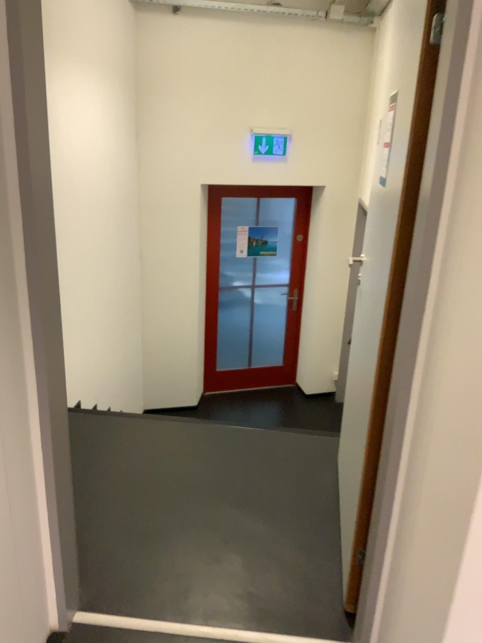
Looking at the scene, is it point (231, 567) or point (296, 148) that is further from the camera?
point (296, 148)

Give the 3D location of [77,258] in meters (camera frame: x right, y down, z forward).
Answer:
(-1.01, -0.35, 3.36)

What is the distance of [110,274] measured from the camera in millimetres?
3824

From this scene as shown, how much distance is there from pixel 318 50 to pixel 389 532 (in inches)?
160

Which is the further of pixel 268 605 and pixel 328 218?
pixel 328 218

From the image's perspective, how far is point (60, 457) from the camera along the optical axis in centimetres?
154

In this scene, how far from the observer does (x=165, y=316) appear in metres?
4.75

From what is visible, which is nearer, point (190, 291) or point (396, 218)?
point (396, 218)

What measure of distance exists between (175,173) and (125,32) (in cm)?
106

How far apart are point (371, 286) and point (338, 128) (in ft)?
10.4

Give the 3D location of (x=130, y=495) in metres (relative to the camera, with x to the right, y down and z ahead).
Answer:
(-0.47, 0.78, 2.32)

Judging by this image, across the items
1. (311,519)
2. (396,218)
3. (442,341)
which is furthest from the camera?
(311,519)

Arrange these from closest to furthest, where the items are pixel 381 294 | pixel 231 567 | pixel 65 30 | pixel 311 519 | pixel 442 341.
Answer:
pixel 442 341, pixel 381 294, pixel 231 567, pixel 311 519, pixel 65 30

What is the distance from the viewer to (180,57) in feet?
13.5

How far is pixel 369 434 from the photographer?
159cm

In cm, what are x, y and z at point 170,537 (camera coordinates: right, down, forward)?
(-27, 86, 209)

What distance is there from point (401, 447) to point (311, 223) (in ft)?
12.6

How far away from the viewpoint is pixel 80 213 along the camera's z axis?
331cm

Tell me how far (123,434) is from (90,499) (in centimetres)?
54

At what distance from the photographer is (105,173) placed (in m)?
3.63

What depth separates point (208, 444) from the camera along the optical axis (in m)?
2.74

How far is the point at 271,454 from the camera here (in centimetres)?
268

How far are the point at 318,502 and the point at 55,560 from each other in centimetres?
114
